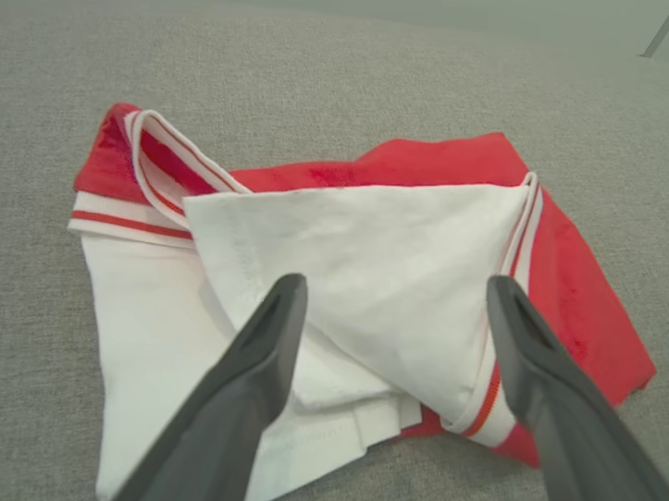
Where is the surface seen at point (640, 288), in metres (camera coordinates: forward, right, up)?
(0.229, 0.169, -0.021)

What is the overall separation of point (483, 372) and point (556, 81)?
0.325 metres

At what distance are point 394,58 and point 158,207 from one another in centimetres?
24.0

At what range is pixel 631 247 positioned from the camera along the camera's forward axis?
24.6 cm

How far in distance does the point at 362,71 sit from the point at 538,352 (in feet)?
0.925

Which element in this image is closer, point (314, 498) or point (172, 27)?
point (314, 498)

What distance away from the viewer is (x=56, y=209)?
0.205 m

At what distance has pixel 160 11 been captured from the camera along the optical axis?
337 mm

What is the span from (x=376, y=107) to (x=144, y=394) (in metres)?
0.214

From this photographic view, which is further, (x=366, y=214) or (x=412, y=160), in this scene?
(x=412, y=160)

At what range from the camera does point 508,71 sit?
36.2 cm

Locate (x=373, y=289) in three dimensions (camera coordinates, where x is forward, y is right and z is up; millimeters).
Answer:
(143, 13, -12)

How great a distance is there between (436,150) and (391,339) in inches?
4.29

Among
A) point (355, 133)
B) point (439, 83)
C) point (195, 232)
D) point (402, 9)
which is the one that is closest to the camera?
point (195, 232)

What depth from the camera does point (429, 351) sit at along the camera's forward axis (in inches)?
5.54

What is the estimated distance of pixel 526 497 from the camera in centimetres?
17.0

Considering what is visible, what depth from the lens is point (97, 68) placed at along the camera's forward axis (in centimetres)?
27.3

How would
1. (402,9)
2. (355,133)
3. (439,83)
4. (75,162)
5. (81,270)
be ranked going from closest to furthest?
(81,270) < (75,162) < (355,133) < (439,83) < (402,9)

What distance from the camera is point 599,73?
0.406m

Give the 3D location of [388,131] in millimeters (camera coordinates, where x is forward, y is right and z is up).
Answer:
(271, 33, 72)

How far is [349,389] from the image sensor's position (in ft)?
0.487

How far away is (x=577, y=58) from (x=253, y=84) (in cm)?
33.4

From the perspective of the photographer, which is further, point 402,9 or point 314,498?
point 402,9
